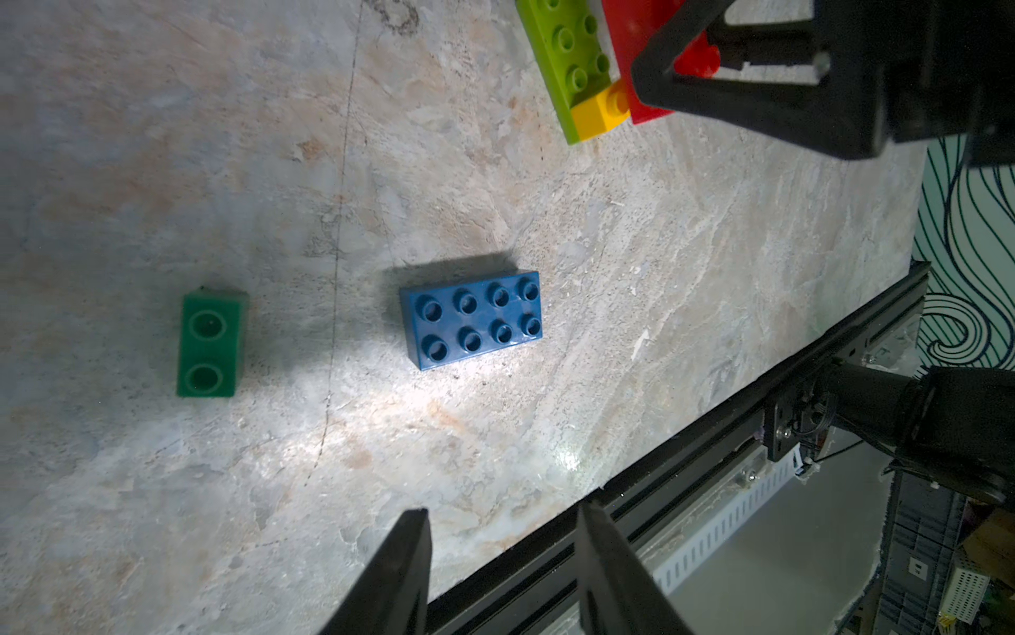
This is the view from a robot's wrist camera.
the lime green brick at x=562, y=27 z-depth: 16.1 cm
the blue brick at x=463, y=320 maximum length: 6.4 cm
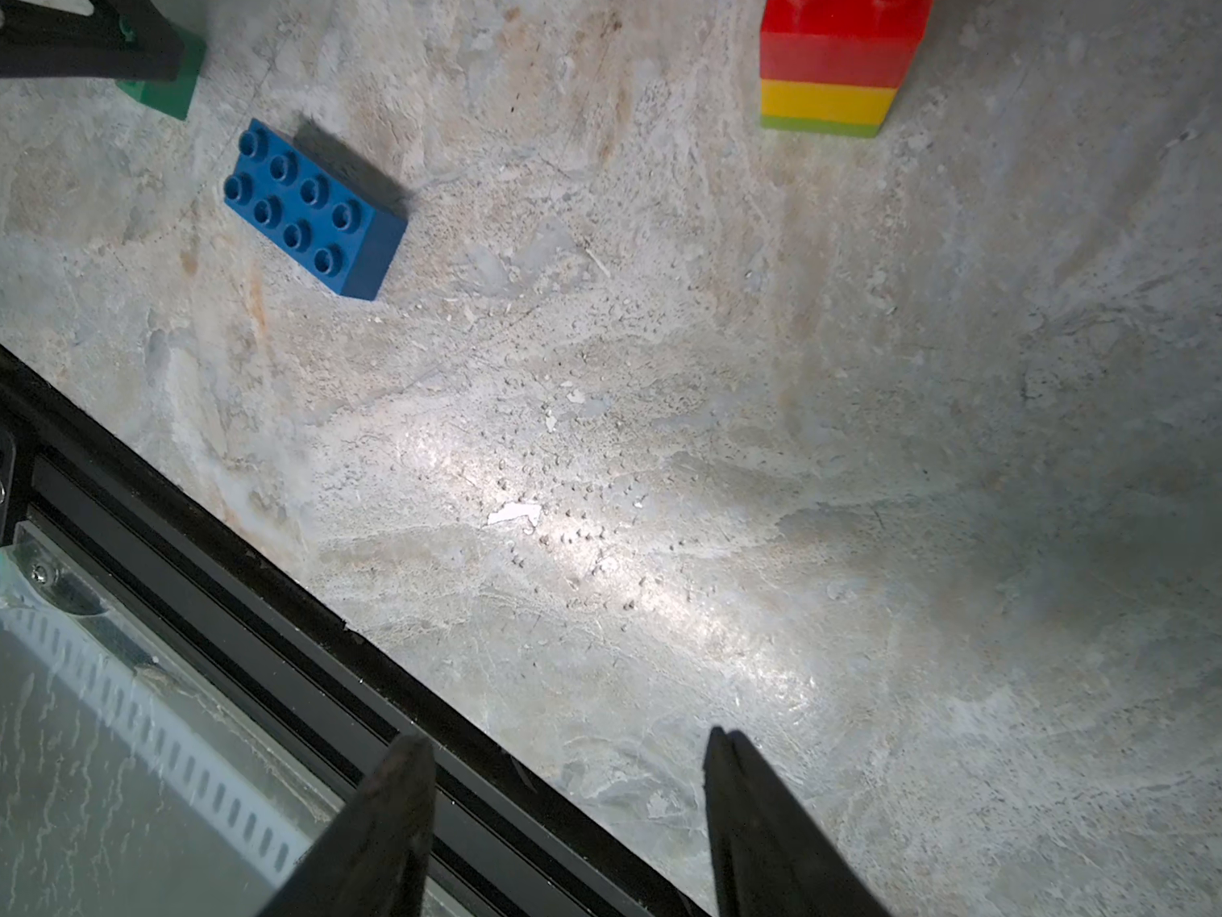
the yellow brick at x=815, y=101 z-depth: 13.8 cm
